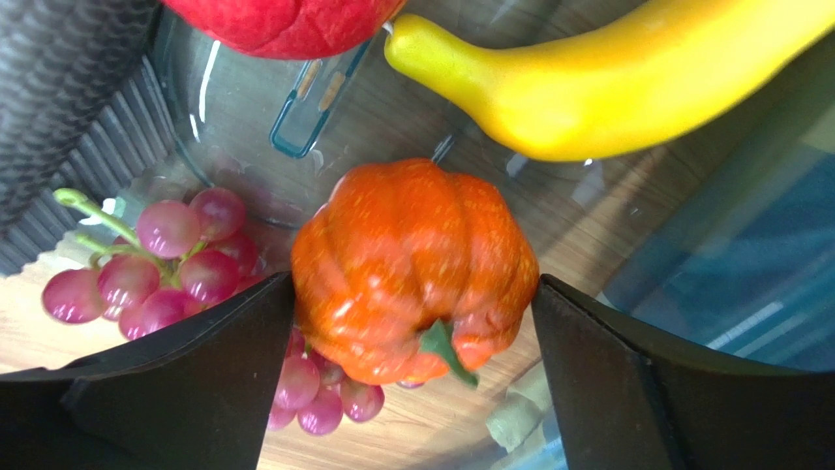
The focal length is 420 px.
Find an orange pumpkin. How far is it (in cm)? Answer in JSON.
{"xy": [415, 266], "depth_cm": 11.4}
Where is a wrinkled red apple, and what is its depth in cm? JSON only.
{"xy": [291, 30], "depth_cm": 8.4}
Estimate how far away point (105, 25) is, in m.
0.100
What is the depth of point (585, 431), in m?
0.102
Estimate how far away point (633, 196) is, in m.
0.165
